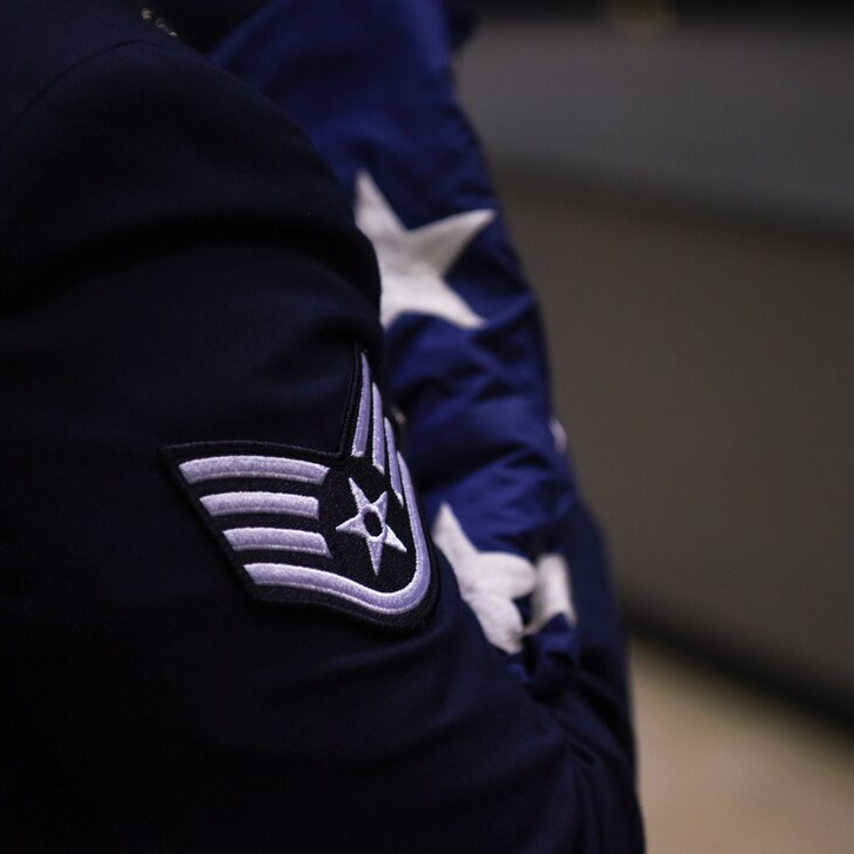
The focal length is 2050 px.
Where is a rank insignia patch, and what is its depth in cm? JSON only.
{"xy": [320, 518], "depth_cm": 55.4}
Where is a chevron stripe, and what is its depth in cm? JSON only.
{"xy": [252, 468], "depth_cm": 53.8}
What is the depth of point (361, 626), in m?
0.56
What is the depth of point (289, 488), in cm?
54.6
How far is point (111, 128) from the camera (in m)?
0.51
